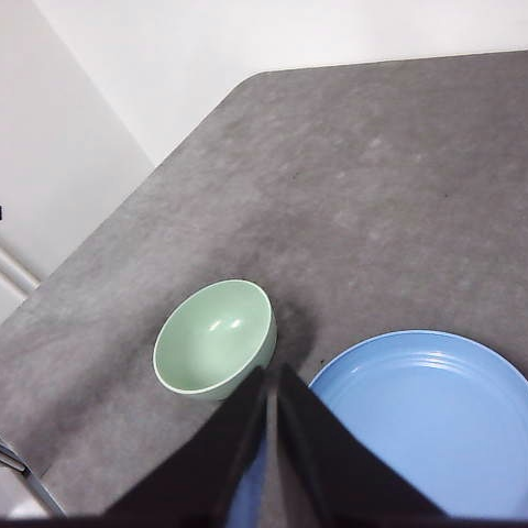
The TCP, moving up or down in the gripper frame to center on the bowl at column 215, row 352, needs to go 21.8 cm down.
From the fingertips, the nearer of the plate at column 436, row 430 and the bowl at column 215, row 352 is the plate.
